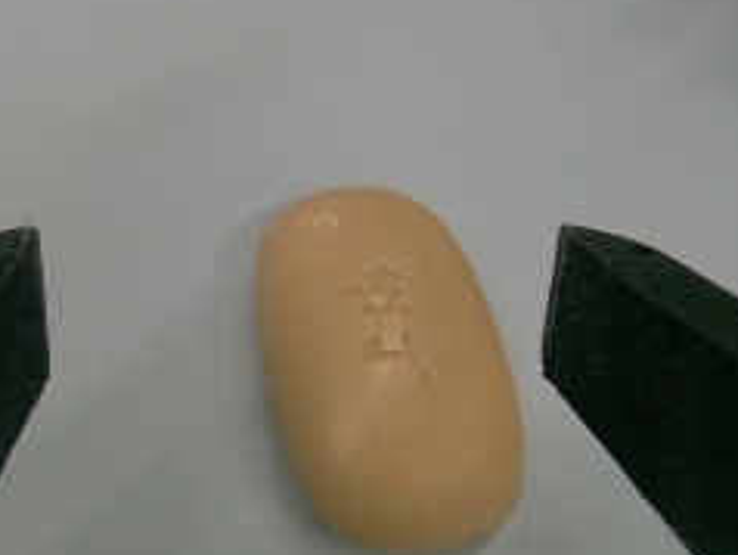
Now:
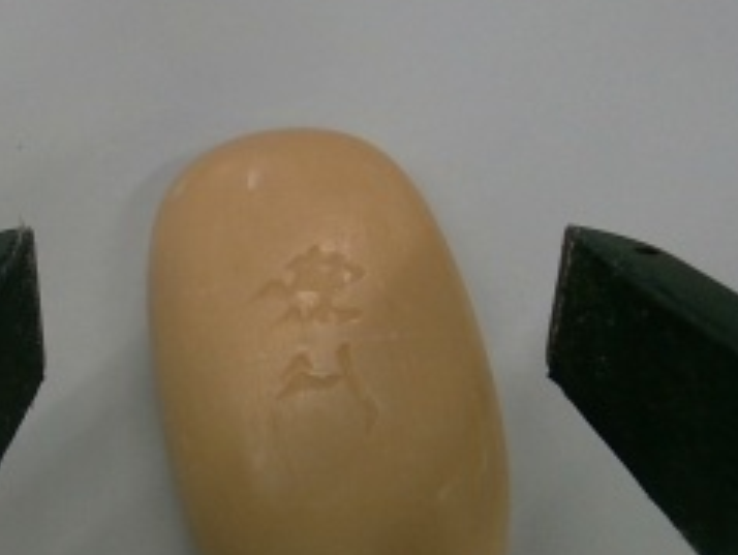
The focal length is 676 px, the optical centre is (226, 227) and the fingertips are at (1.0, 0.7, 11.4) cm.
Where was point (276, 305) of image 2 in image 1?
[357, 303]
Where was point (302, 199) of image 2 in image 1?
[371, 234]
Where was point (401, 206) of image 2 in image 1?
[441, 241]
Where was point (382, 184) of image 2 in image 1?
[427, 226]
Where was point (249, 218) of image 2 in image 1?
[334, 245]
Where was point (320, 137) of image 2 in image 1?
[379, 194]
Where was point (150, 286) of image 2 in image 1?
[259, 292]
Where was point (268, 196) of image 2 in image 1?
[346, 231]
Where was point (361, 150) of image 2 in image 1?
[409, 203]
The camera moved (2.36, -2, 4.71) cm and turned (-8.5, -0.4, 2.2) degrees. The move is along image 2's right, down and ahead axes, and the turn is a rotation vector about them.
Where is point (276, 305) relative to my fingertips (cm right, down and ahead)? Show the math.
Same point in image 1: (357, 303)
Lens distortion: small
Corrected for the turn = (357, 303) rotated by (8.5, 0.4, -2.2) degrees = (362, 197)
Disparity in y = 197 − 305 = -108 px
Pixels from centre = 197 − 227 = -30 px
Depth = (focal length × move down − pixels from centre × move ahead) / disparity = (676 × (-2) − (-30) × 4.71) / (-108) = (-1352 − (-141.3)) / (-108) = -1210.7 / (-108) = 11.2 cm
Right of the camera = (x − centre x) × depth / focal length = (276 − 226) × 11.2 / 676 = 0.8 cm
Down from the camera = (y − centre y) × depth / focal length = (305 − 227) × 11.2 / 676 = 1.3 cm
From the fingertips = (right, down, depth) − fingertips = (0.8, 1.3, 11.2) − (1.0, 0.7, 11.4) = (-0.2, 0.6, -0.2) cm
Between the fingers? yes
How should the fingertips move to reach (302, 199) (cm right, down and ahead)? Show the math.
Same point in image 1: (371, 234)
Lens distortion: small
Corrected for the turn = (371, 234) rotated by (8.5, 0.4, -2.2) degrees = (376, 127)
Disparity in x = 376 − 302 = 74 px
Pixels from centre = 376 − 226 = 150 px
Depth = (focal length × move right − pixels from centre × move ahead) / disparity = (676 × 2.36 − 150 × 4.71) / 74 = (1595.36 − 706.5) / 74 = 888.86 / 74 = 12.0 cm
Right of the camera = (x − centre x) × depth / focal length = (302 − 226) × 12.0 / 676 = 1.3 cm
Down from the camera = (y − centre y) × depth / focal length = (199 − 227) × 12.0 / 676 = -0.5 cm
From the fingertips = (right, down, depth) − fingertips = (1.3, -0.5, 12.0) − (1.0, 0.7, 11.4) = (0.3, -1.2, 0.6) cm
Between the fingers? maybe
